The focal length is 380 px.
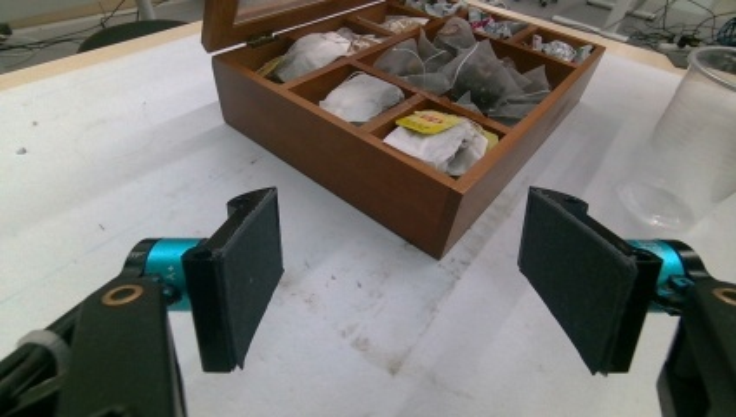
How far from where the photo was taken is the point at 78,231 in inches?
8.04

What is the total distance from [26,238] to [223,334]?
19.5 cm

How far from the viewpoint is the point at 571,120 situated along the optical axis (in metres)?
0.329

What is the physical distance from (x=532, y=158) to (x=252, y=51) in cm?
21.9

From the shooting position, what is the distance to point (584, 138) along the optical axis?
311 millimetres

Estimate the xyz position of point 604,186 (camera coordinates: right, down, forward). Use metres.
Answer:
(0.169, -0.015, 0.267)

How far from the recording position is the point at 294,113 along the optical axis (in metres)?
0.222

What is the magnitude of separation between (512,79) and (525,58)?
6.5cm

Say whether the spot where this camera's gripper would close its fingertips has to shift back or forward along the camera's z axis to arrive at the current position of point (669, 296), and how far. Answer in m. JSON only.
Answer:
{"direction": "back", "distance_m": 0.038}

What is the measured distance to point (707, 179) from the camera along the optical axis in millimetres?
207

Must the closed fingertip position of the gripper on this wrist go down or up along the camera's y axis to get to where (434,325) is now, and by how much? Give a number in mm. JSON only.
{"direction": "down", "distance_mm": 49}

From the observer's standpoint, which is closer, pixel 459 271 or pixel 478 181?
pixel 478 181

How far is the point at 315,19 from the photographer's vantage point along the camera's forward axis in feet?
1.002

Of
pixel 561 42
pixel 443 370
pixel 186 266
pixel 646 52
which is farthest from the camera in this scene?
pixel 646 52

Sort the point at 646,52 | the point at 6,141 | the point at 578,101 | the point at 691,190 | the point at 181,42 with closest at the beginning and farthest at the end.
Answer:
1. the point at 691,190
2. the point at 6,141
3. the point at 578,101
4. the point at 181,42
5. the point at 646,52

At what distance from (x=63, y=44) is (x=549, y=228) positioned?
241.0cm

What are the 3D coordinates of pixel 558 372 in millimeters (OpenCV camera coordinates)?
(86, 74, 169)

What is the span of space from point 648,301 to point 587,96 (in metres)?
0.358

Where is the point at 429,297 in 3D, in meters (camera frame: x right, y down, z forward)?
(0.031, 0.046, 0.192)

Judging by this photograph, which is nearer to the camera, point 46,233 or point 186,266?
point 186,266

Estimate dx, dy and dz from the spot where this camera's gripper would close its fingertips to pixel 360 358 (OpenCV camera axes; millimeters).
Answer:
(-13, 59, 53)

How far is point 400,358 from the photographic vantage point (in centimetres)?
16.8

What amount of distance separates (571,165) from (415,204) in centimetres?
15.8

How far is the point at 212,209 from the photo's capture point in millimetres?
223

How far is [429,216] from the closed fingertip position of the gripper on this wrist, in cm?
8.1

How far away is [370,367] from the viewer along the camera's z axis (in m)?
0.165

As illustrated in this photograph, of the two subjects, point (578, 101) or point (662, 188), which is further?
point (578, 101)
